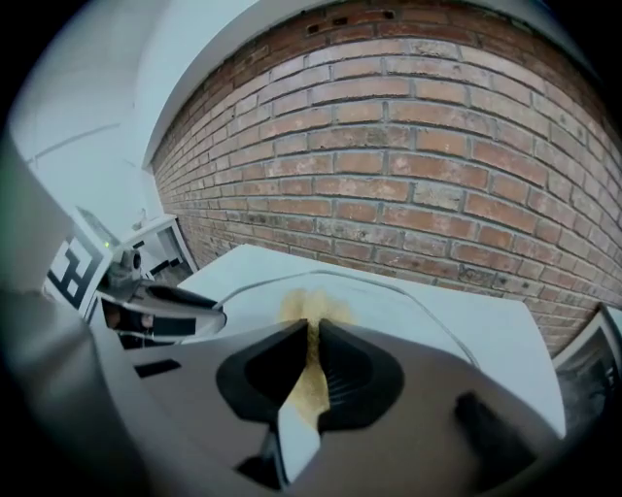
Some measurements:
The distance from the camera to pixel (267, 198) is 48 cm.
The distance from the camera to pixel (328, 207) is 39 cm.
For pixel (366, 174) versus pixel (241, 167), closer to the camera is pixel (366, 174).
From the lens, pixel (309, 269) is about 33 cm away.
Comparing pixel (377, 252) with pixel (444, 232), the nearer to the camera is pixel (444, 232).
